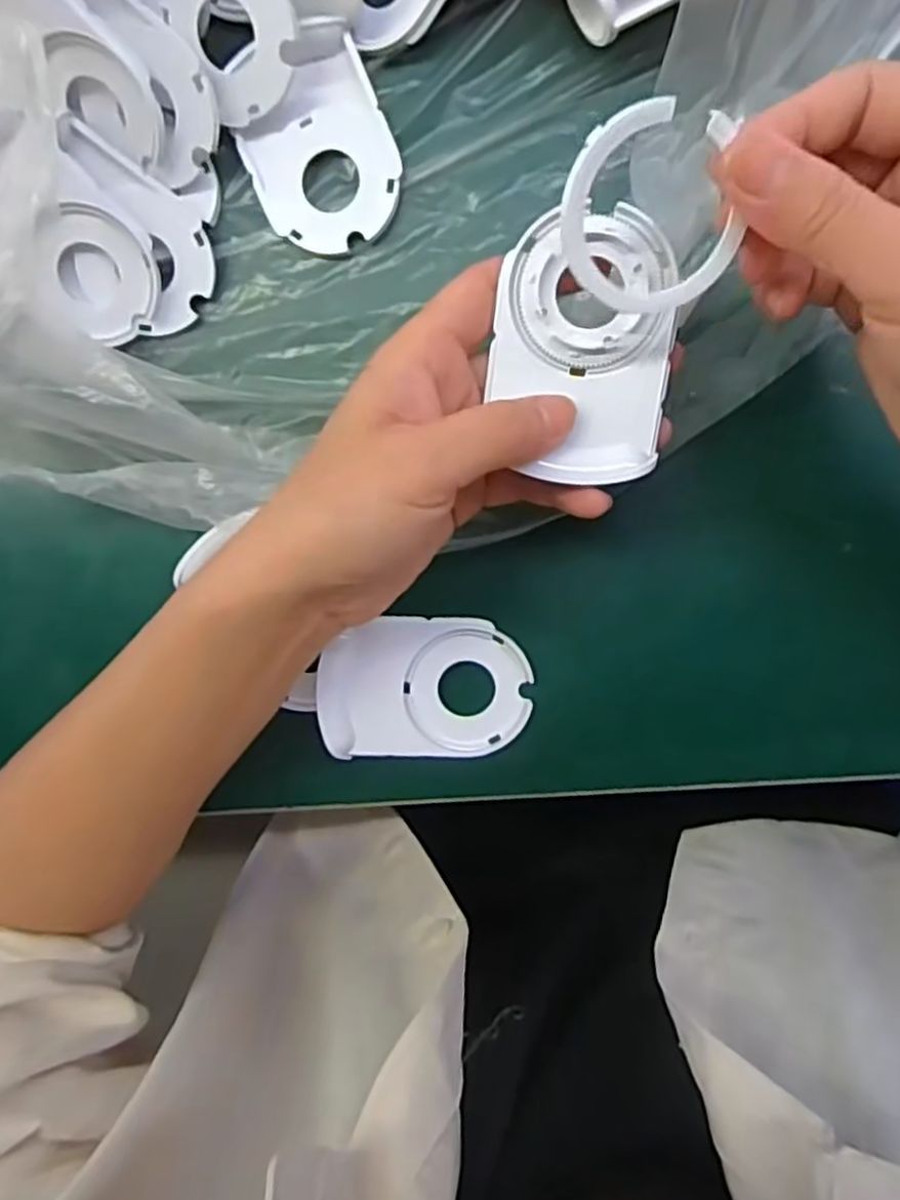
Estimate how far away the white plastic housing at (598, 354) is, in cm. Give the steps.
Edges: (619, 203), (582, 487)
Physical size ≈ 9.1 cm
Size in pixels = √((619 - 582)² + (487 - 203)²) = 286 px
Focal length ≈ 760 px
Depth = focal length × physical size / size in pixels = 760 × 9.1 / 286 = 24.2 cm
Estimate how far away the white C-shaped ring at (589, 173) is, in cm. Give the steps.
Edges: (656, 96), (655, 314)
Physical size ≈ 5.8 cm
Size in pixels = √((656 - 655)² + (314 - 96)²) = 218 px
Depth = focal length × physical size / size in pixels = 760 × 5.8 / 218 = 20.2 cm
